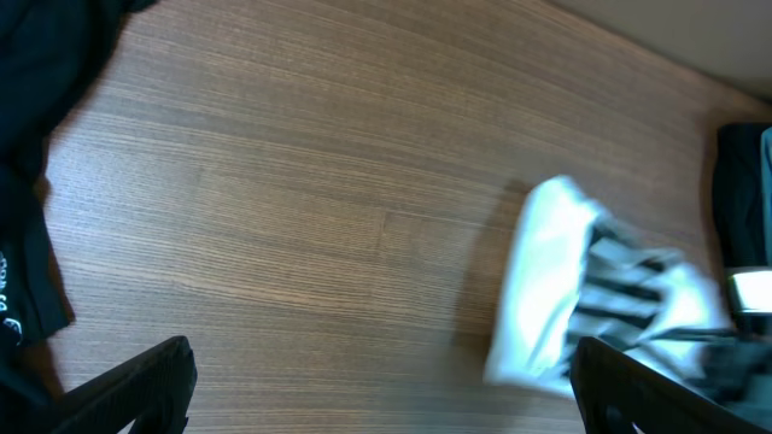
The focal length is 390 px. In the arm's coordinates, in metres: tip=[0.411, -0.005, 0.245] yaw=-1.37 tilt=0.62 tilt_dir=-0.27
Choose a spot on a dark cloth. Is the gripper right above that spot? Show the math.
Dark cloth: at (57, 31)
Spot straight below the gripper: (292, 281)
Offset right in the picture ≈ -0.172 m
Offset up in the picture ≈ 0.181 m
Picture right, in the arm's axes = (cos(yaw), sin(yaw)) = (cos(-1.37), sin(-1.37)) = (0.199, -0.980)
Picture up, in the arm's axes = (-sin(yaw), cos(yaw)) = (0.980, 0.199)
Move = offset right × picture right + offset up × picture up = -0.172 × (0.199, -0.980) + 0.181 × (0.980, 0.199) = (0.143, 0.205) m
New position = tip + move = (0.411, -0.005) + (0.143, 0.205) = (0.554, 0.200) m
Length of the move = √(0.143² + 0.205²) = 0.250 m
Lined up (within 0.02 m)? 0.250 ≥ 0.02, so no
